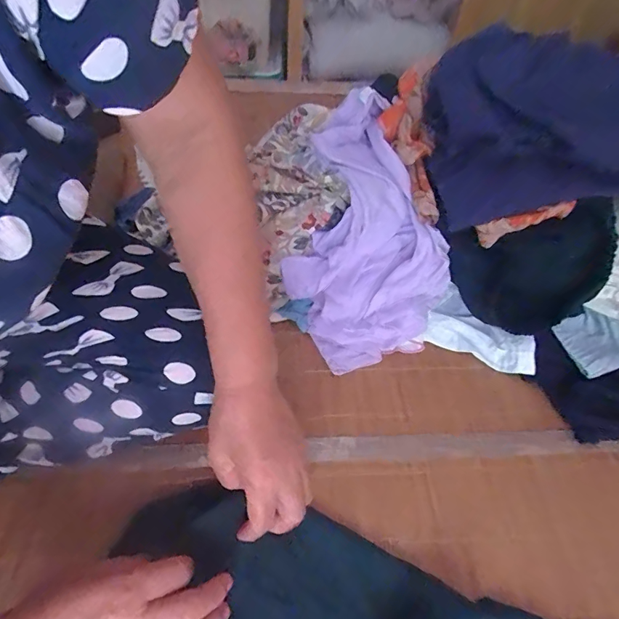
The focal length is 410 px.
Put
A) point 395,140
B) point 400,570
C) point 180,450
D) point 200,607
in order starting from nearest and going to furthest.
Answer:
point 200,607 < point 400,570 < point 180,450 < point 395,140

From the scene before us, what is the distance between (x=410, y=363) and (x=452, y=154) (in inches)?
13.03

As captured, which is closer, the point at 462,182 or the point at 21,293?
the point at 21,293

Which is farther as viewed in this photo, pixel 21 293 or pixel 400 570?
pixel 400 570

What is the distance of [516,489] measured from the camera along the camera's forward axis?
423 millimetres

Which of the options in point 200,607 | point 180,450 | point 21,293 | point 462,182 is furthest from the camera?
point 462,182

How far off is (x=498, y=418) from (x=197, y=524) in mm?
339

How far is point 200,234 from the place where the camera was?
1.045ft

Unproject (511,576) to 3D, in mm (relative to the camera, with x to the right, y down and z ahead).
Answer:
(180, 238, 372)

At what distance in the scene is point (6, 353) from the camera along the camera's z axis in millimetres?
350

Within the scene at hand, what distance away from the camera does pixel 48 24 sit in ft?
0.572

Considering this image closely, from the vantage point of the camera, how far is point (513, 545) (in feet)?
1.285

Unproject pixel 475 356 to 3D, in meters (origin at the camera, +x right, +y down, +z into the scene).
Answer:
(0.207, 0.058, 0.522)

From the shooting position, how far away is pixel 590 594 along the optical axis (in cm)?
37.4

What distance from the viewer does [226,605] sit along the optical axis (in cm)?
33.0

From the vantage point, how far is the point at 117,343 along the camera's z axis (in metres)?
0.351

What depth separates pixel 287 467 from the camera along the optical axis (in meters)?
0.339

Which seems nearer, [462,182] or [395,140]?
[395,140]

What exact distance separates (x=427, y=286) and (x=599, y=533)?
0.304 m

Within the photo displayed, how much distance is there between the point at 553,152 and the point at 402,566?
442mm

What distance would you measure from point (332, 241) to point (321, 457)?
25.0 cm

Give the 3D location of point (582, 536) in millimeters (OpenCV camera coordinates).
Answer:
(263, 220, 406)

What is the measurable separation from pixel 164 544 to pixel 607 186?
59.3cm
